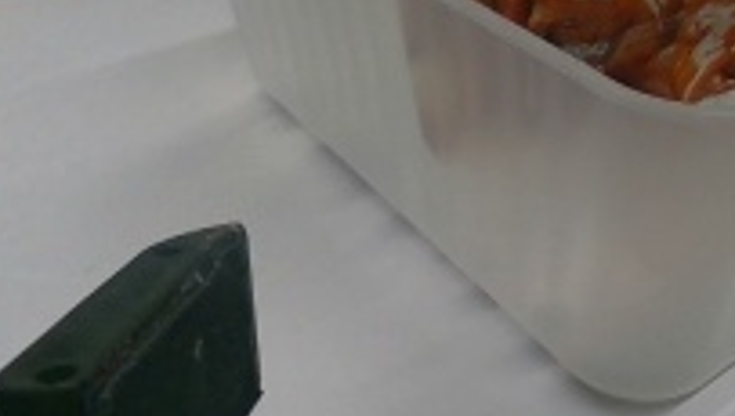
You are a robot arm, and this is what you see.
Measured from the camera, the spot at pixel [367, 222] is 10.1 inches away.
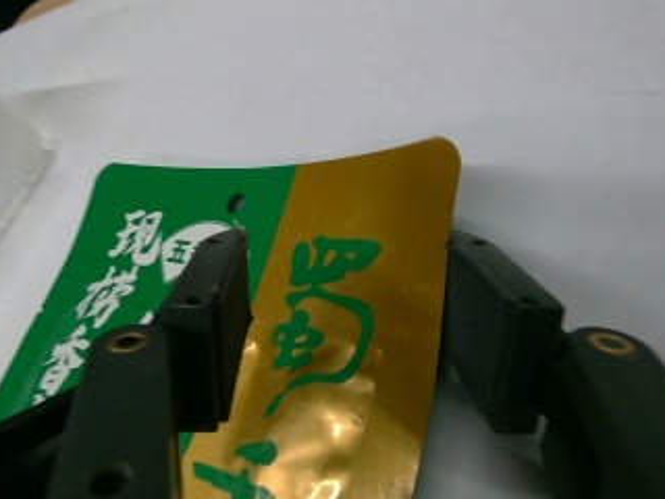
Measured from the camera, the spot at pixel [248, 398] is 3.8 inches away.
